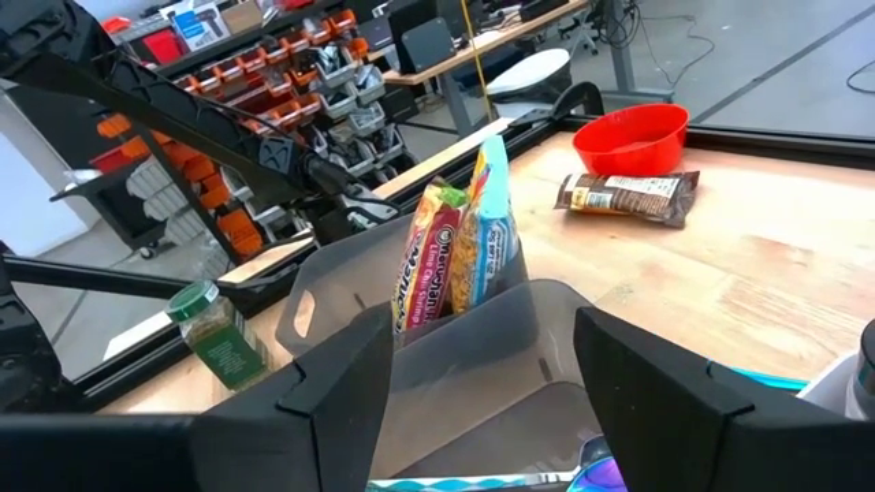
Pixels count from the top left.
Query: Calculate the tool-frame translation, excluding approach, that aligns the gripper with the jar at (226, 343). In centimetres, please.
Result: 20.5 centimetres left and 16.5 centimetres down.
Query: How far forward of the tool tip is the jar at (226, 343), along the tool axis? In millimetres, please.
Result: Around 247 millimetres.
